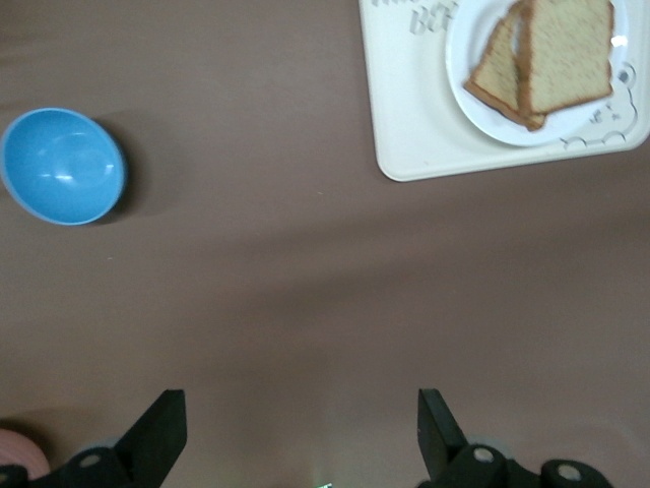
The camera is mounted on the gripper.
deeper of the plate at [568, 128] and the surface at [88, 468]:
The plate at [568, 128]
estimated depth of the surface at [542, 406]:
630 millimetres
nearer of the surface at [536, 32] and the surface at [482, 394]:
The surface at [536, 32]
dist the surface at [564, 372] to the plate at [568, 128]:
372 millimetres
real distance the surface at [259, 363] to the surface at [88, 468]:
499 millimetres
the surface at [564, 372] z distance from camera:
617 millimetres
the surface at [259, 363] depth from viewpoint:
583 millimetres
